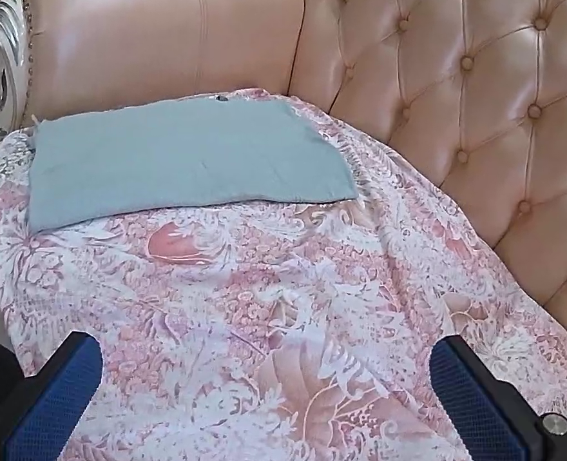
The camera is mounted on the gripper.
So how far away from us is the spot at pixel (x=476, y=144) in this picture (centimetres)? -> About 52.9 centimetres from the camera.
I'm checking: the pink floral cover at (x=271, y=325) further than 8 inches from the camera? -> Yep.
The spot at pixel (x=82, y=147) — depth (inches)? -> Maybe 15.7 inches.
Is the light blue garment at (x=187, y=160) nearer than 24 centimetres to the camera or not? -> Nope.
